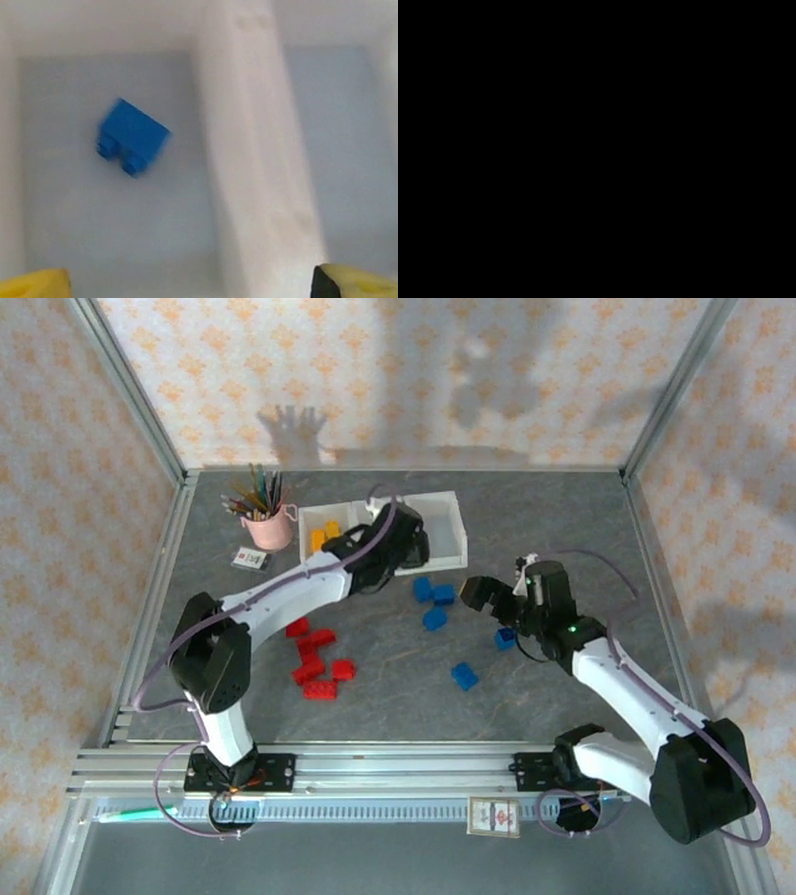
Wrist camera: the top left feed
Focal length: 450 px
the single blue brick at column 133, row 137, width
Give it in cm. No need to be exact. Spell it out.
three centimetres
